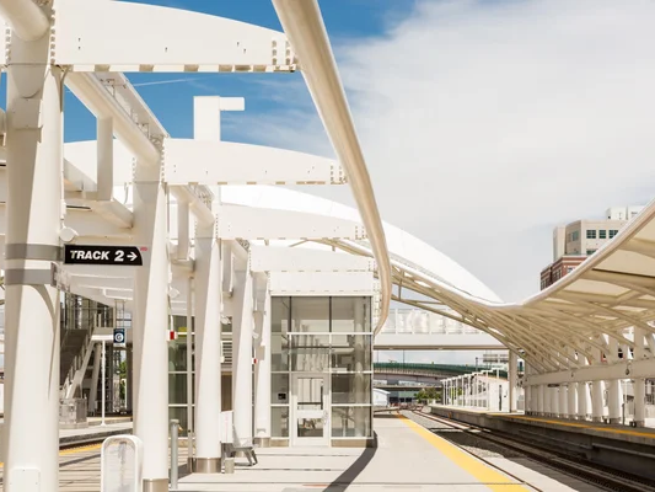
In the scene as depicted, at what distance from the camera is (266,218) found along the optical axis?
67.3 feet

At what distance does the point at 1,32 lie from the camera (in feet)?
34.2

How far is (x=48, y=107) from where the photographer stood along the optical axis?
33.6 feet

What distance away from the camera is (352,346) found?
97.1 ft

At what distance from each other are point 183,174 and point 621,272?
41.7ft

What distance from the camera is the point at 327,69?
869 centimetres

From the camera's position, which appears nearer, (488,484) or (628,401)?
(488,484)

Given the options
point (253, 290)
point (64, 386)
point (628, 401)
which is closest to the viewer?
point (253, 290)

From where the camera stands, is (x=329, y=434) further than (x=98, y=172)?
Yes

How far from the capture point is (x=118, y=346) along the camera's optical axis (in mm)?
52540

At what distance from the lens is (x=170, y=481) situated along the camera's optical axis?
56.5 ft

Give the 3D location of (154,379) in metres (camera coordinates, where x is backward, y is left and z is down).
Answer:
(-14.70, 2.27, 1.75)

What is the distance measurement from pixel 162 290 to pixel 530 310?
21369 mm

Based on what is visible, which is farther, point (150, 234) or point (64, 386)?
point (64, 386)

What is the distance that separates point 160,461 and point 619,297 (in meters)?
17.8

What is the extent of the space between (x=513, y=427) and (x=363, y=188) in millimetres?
40124

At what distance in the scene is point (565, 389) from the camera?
165ft

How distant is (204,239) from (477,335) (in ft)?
153

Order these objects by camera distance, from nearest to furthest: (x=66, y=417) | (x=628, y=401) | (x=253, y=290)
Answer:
(x=253, y=290)
(x=66, y=417)
(x=628, y=401)

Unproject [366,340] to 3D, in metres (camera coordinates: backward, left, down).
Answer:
(-29.52, -1.04, 2.48)

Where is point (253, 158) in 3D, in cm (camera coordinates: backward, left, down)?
(-1542, 101, -121)

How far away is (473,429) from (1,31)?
4736 cm

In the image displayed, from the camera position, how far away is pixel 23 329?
998 cm
